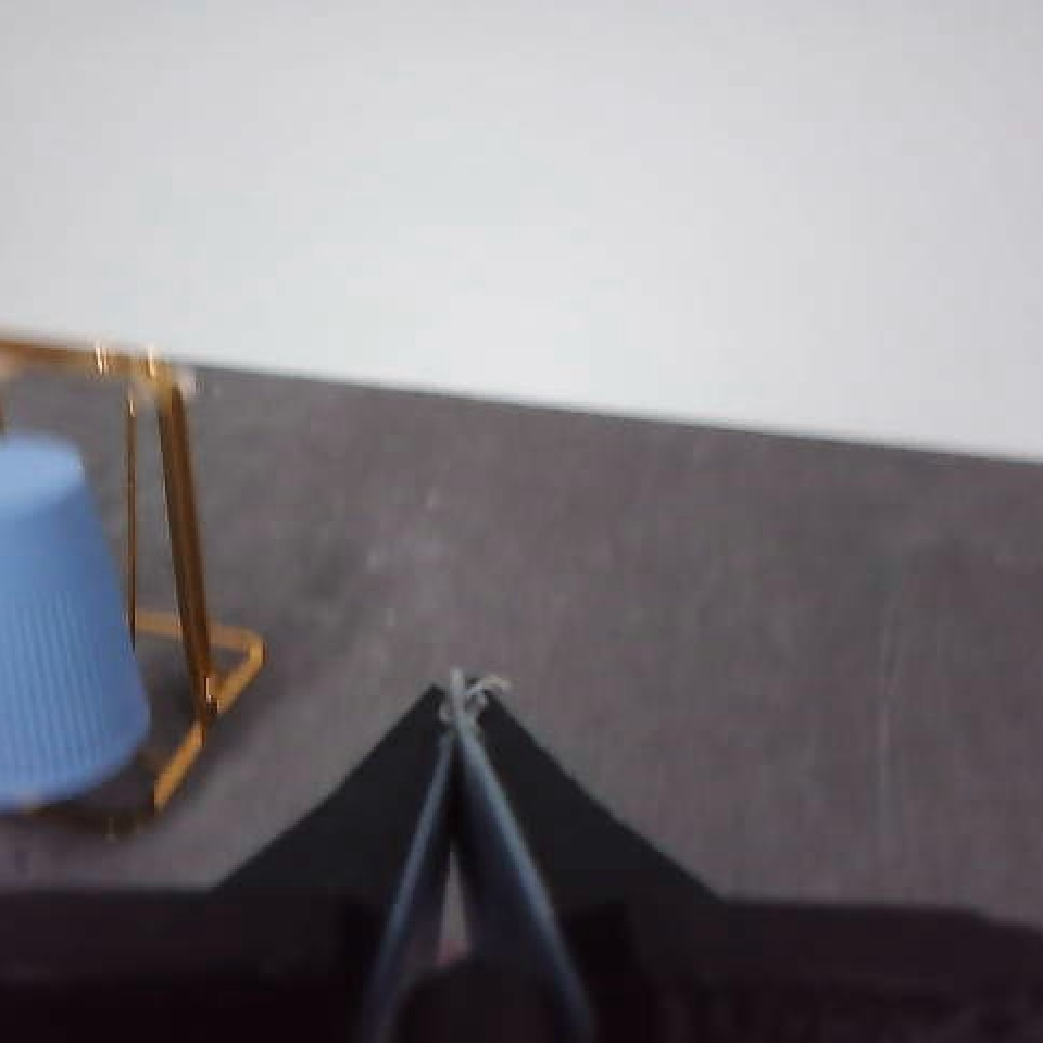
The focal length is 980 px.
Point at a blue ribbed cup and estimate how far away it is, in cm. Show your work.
Pixel: (27, 707)
Edges: (10, 436), (31, 805)
Size in pixels = sqrt((31 - 10)^2 + (805 - 436)^2) = 370 px
Physical size: about 12.5 cm
Distance = focal length * physical size / size in pixels = 980 * 12.5 / 370 = 33.1 cm
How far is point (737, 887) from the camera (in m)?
0.370
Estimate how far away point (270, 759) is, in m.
0.416
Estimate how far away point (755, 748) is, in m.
0.440
